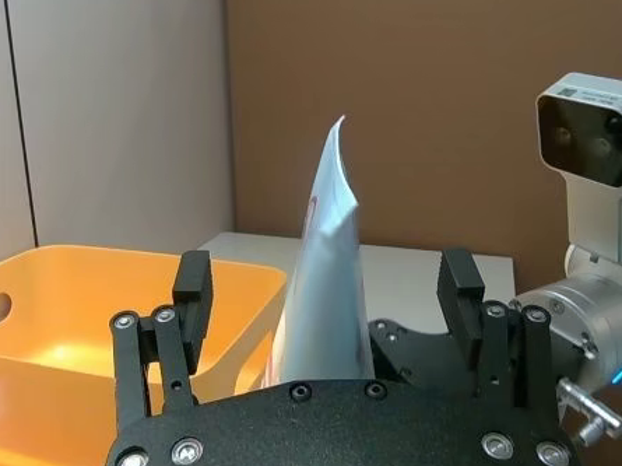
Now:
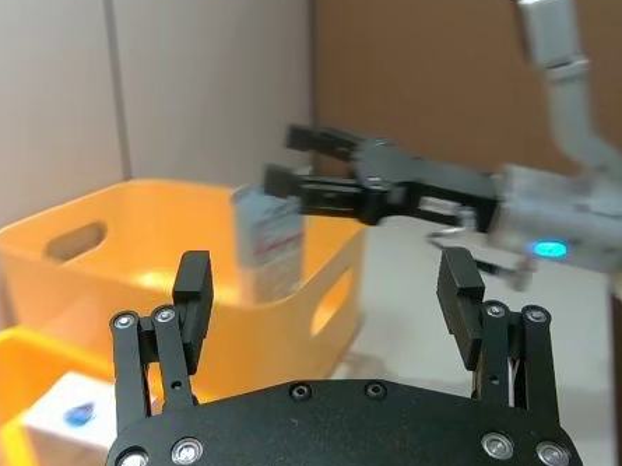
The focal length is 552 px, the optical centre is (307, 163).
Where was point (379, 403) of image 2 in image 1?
on the gripper
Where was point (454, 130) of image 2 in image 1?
[370, 180]
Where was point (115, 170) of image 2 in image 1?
[24, 240]
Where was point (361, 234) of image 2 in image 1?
[283, 293]
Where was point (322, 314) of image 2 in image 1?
[245, 376]
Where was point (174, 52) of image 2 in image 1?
[85, 112]
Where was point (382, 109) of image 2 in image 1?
[299, 161]
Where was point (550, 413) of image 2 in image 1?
on the gripper
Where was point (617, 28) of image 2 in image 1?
[510, 82]
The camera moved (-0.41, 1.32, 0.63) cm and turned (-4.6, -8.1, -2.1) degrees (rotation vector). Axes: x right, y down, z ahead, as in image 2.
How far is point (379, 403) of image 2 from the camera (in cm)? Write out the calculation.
In image 1: it moves with the camera, so can't triangulate
Estimated depth: about 12.9 cm
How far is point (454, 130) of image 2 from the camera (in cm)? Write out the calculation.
In image 1: (370, 180)
Lens distortion: small
Without the rotation = (370, 180) rotated by (4.6, 8.1, 2.1) degrees = (451, 139)
Disparity in y = 139 - 130 = 9 px, too small to triangulate
Estimated depth: about 87.3 cm
